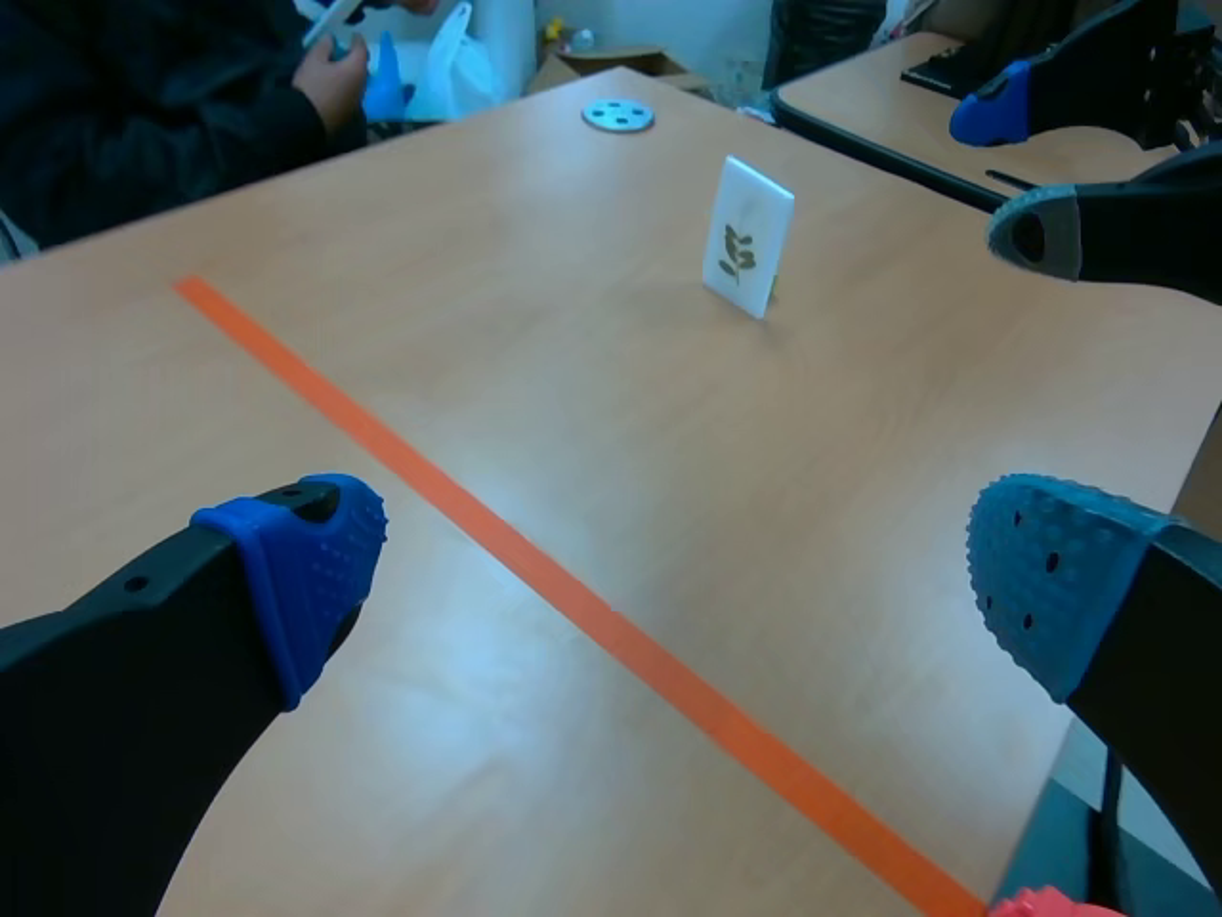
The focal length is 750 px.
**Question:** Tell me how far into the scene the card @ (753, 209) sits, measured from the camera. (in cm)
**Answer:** 50.2 cm.

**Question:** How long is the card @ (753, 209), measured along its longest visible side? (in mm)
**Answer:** 87 mm.

